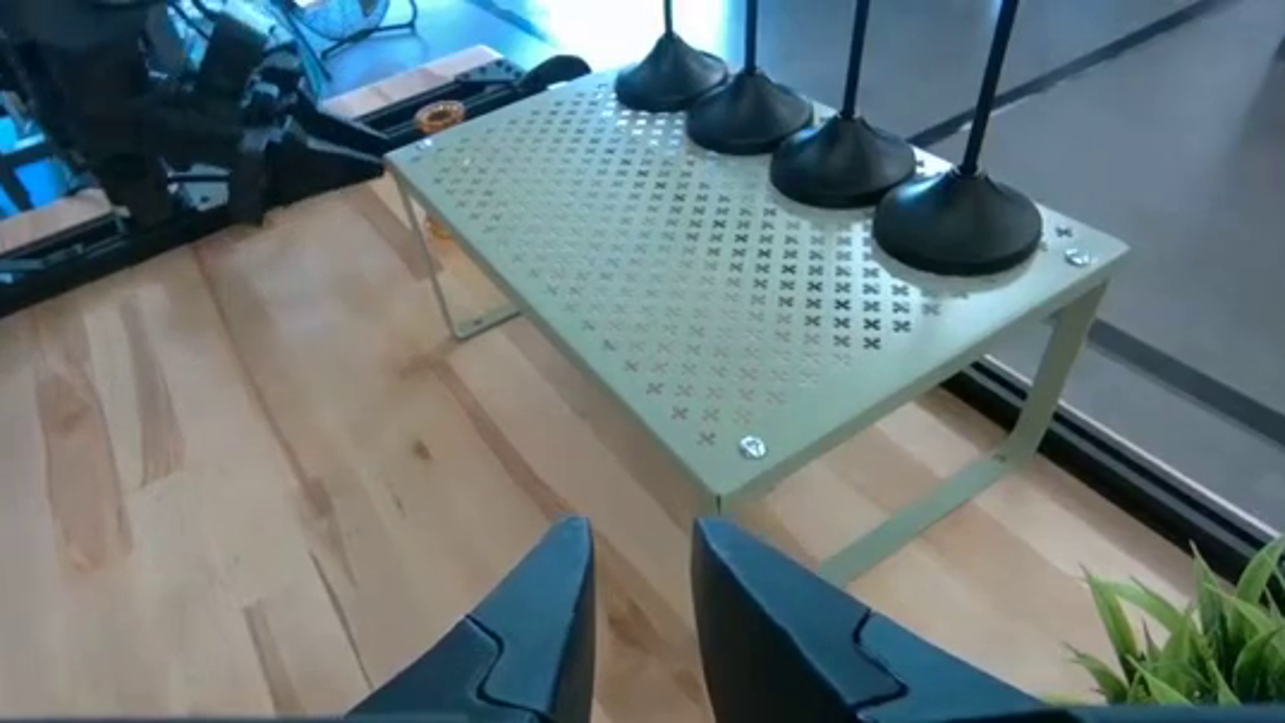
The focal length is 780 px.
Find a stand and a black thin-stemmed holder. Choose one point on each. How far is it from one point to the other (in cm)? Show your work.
Stand: at (680, 73), depth ~ 44.7 cm
Black thin-stemmed holder: at (958, 226), depth ~ 31.6 cm
Offset in the image plane ~ 15.6 cm
Depth offset = 44.7 - 31.6 = 13.1 cm
Straight-line distance = sqrt(offset in the image plane**2 + depth offset**2) = sqrt(15.6**2 + 13.1**2) = 20.4 cm
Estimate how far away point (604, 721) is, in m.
0.35
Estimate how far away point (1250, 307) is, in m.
1.61
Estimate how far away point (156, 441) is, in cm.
51.6
